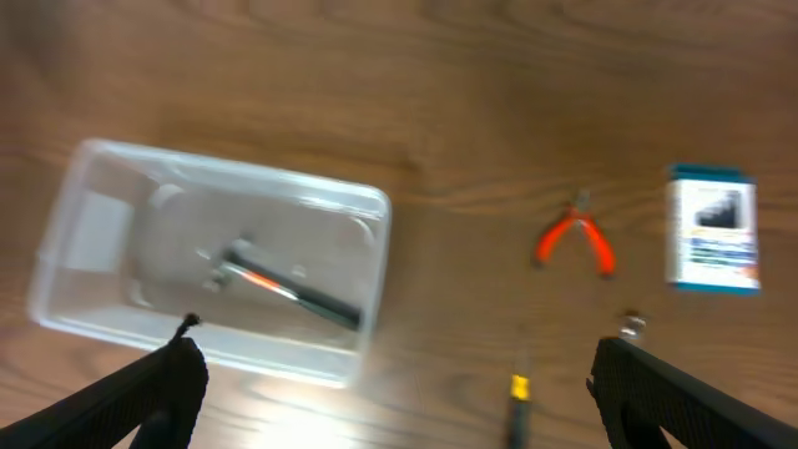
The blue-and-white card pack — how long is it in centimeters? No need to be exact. 14
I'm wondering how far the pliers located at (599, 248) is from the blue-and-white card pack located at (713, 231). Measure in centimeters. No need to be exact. 12
